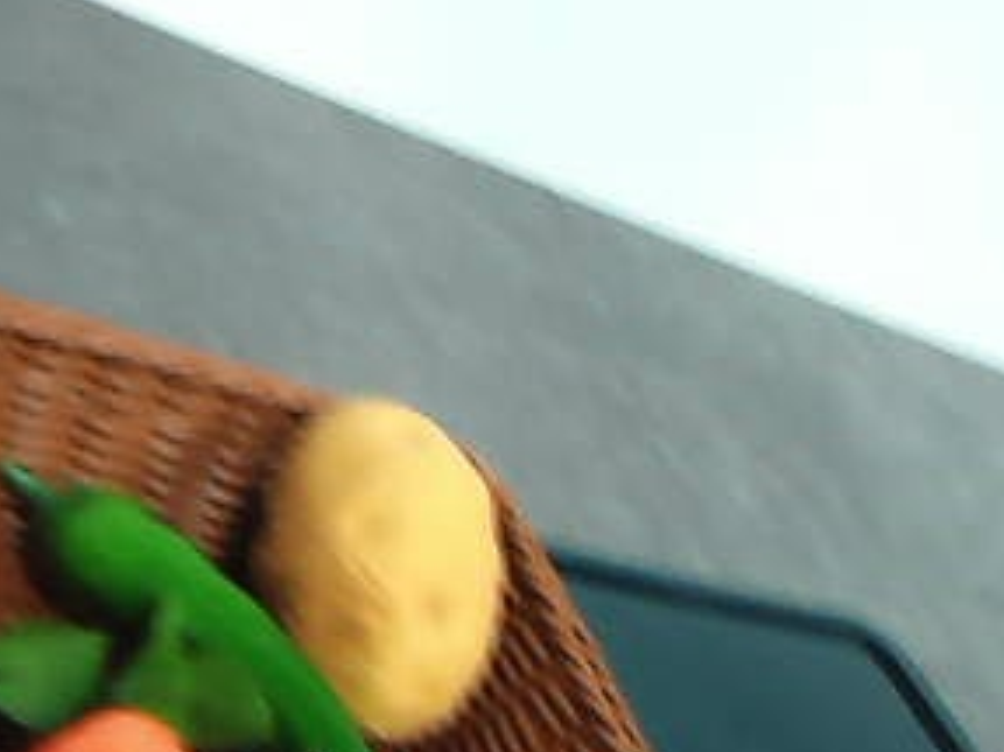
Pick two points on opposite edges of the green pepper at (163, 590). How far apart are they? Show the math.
Actual size ≈ 11.8 cm
Edge pixels: (1, 463), (368, 750)
Apparent size = √((368 − 1)² + (750 − 463)²) = 466 px
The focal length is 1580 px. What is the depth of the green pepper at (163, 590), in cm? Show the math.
Depth = focal length × actual size ÷ apparent size = 1580 × 11.8 ÷ 466 = 40.0 cm
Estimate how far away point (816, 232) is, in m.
0.964
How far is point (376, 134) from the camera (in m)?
0.814
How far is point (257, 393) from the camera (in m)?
0.422
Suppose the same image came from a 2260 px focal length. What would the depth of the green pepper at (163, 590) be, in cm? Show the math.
Depth = focal length × actual size ÷ apparent size = 2260 × 11.8 ÷ 466 = 57.2 cm
